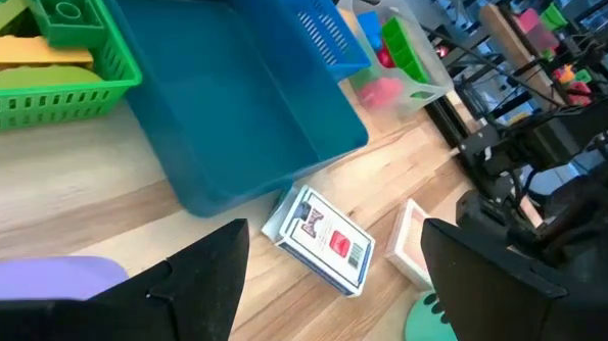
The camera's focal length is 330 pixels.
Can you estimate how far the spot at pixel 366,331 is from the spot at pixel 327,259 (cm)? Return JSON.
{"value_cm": 8.1}
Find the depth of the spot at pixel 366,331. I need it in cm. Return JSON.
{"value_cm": 30.4}
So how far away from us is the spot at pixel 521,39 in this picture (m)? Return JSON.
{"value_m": 1.709}
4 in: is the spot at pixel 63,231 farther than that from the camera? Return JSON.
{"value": true}
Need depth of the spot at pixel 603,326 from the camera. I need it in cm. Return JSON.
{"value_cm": 4.7}
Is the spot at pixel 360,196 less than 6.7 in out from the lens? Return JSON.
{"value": false}
